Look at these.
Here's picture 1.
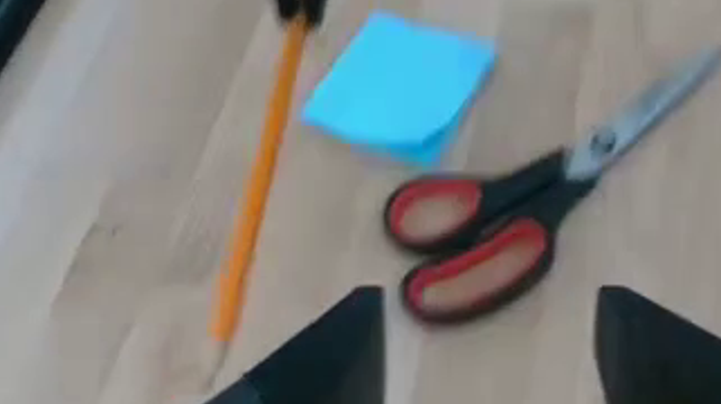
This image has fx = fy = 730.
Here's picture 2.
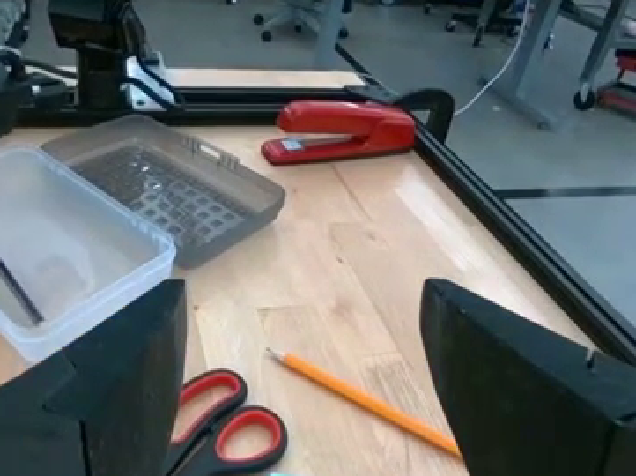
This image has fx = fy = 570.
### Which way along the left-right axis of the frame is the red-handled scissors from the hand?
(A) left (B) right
A

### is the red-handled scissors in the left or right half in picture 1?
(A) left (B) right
B

